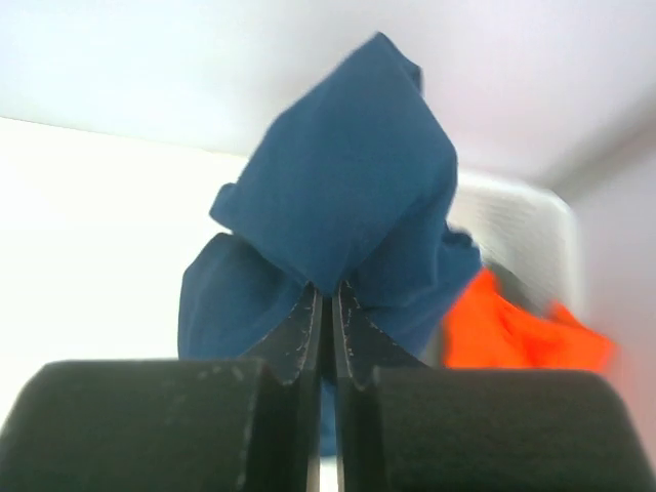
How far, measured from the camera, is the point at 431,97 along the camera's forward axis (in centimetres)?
41.6

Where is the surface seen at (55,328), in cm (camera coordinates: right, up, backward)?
(-34.7, -9.8, -50.3)

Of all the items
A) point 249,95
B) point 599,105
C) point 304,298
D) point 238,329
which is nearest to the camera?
point 304,298

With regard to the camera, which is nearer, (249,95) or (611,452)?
(611,452)

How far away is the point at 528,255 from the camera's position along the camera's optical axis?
0.596 meters

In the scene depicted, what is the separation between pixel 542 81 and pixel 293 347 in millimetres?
400

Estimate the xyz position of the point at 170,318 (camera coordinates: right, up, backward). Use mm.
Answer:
(-207, -87, -521)

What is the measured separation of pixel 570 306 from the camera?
1.685ft

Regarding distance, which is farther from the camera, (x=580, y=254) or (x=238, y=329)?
(x=580, y=254)

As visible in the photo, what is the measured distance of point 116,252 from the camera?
1.782ft

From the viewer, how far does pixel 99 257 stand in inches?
21.21

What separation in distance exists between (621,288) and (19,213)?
77.8cm

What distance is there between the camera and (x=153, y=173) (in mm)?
589

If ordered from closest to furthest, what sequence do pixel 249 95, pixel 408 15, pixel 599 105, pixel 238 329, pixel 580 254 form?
pixel 238 329, pixel 408 15, pixel 599 105, pixel 249 95, pixel 580 254

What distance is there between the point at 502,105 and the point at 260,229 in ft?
1.172

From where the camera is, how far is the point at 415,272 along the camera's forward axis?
0.498 ft

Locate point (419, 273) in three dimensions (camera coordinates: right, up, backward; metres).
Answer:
(0.034, -0.008, -0.152)

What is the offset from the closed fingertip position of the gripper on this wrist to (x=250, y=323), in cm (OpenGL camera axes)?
(-3.0, -1.1, -1.1)

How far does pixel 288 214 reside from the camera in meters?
0.150

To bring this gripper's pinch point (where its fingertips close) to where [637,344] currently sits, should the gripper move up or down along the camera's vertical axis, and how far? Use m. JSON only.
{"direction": "down", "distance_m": 0.082}

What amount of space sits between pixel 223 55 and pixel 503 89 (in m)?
0.282

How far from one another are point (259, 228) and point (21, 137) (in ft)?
2.074

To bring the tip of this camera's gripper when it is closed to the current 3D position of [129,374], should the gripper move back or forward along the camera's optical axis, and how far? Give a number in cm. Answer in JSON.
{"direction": "back", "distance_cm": 11.6}

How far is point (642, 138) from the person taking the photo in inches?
16.68

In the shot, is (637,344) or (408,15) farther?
(637,344)

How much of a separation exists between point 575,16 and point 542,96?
0.285ft

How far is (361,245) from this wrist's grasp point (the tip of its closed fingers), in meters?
0.024
